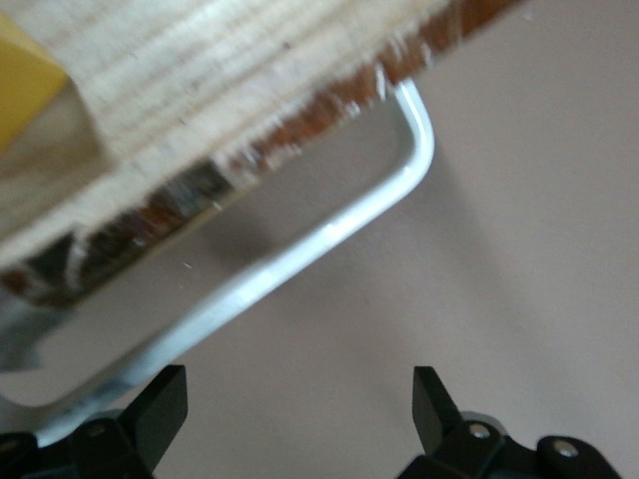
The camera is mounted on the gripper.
nearest to cam (the surface at <355, 353>|the handle at pixel <329, 235>): the handle at pixel <329, 235>
depth to the surface at <613, 310>: 33 centimeters
closer one (the surface at <216, 140>, the surface at <300, 25>): the surface at <216, 140>
true distance the handle at pixel <329, 235> to the surface at <300, 25>: 8 centimeters
